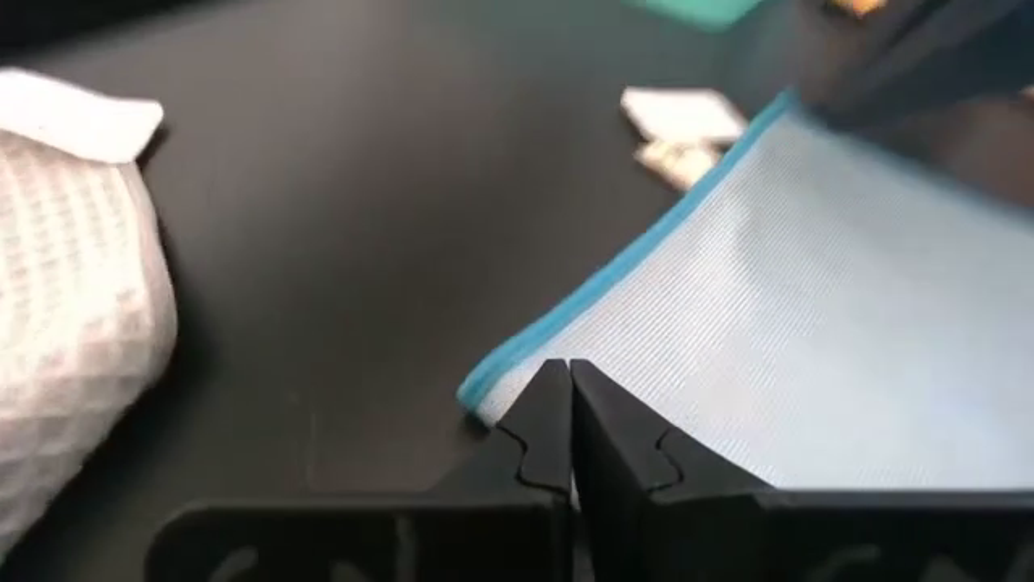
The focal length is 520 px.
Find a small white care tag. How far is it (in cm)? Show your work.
Pixel: (684, 115)
Opposite edges: (627, 114), (742, 117)
Span in pixels = √((742 - 627)² + (117 - 114)²) = 115 px
Physical span ≈ 5.4 cm
Depth = focal length · physical span / span in pixels = 520 · 5.4 / 115 = 24.4 cm
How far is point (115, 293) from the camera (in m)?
0.127
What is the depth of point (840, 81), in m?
0.170
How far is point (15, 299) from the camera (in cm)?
13.0
